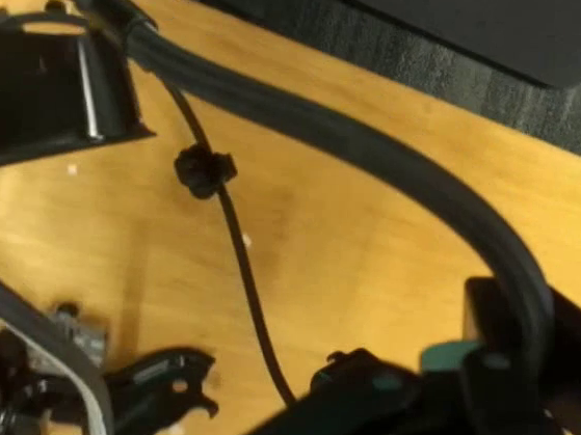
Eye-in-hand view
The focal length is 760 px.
In terms of distance to the camera, between pixel 43,266 and pixel 495,395 the larger belongs to pixel 43,266.
Pixel 174,389 sits deeper in the scene than pixel 398,410, by 26.3 cm.
Pixel 283,429 sits 10.6 cm from the camera.
In camera coordinates, pixel 361,0 has a depth of 53.4 cm.
Pixel 264,263 appears at a camera distance of 38.4 cm.
